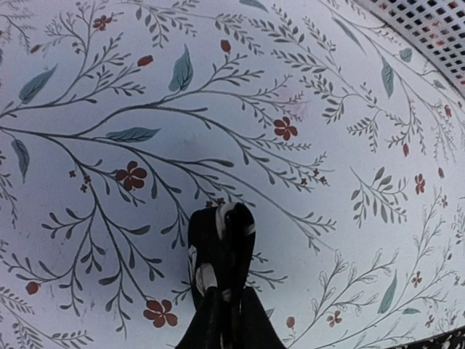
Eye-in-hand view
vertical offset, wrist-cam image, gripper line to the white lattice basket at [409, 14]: Move 14.5 cm up.
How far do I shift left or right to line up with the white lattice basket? Approximately 15.2 cm right.
